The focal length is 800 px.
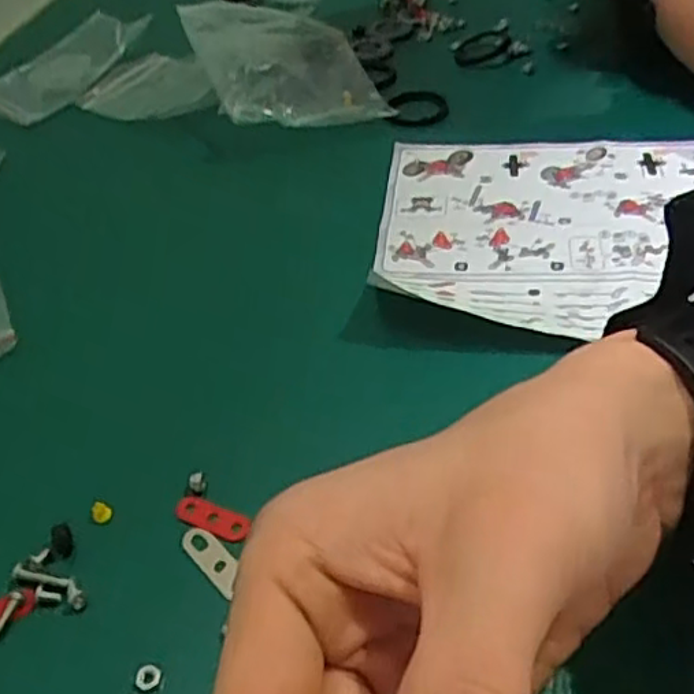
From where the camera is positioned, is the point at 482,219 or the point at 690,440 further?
the point at 482,219

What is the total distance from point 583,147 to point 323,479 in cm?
32.6

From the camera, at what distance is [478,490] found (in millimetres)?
153

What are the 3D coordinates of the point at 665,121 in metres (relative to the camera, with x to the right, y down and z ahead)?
(0.181, -0.128, 0.446)

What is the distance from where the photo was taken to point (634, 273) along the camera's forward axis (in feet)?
1.148

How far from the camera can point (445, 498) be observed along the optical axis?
0.156m

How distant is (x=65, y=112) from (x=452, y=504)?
0.458 m

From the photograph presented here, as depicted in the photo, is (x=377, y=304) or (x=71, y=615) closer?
(x=71, y=615)

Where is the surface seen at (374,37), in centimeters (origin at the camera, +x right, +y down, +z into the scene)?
(2.0, -22.1, 56.3)

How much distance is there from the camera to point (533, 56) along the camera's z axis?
51.0 centimetres

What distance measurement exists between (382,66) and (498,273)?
24.6 centimetres

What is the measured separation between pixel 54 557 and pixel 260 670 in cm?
15.6

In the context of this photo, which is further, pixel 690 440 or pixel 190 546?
pixel 190 546

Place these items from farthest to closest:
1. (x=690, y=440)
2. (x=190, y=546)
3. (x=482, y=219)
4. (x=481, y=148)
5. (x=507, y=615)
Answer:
(x=481, y=148), (x=482, y=219), (x=190, y=546), (x=690, y=440), (x=507, y=615)

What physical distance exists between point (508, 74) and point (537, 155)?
107 millimetres

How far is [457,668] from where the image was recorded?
127 millimetres

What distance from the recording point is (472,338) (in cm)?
32.2

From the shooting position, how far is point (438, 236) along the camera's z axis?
383mm

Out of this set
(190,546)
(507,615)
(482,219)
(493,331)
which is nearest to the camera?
(507,615)

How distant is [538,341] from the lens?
31.9cm

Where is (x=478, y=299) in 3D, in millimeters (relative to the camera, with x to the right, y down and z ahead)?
(57, -21, 346)

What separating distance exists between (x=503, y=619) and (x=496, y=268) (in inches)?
9.82

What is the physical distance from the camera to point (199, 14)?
1.771 ft
